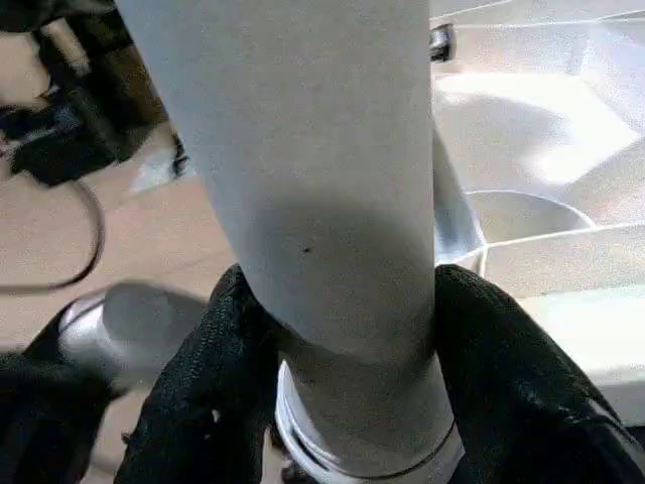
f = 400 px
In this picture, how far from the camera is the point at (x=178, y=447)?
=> about 6.1 cm
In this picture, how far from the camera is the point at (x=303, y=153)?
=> about 6.4 cm
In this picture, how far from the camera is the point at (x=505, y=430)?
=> about 6.8 cm
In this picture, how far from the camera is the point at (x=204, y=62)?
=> about 5.6 cm
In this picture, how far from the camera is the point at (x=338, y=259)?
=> about 7.5 cm
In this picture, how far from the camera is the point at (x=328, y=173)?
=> about 6.5 cm
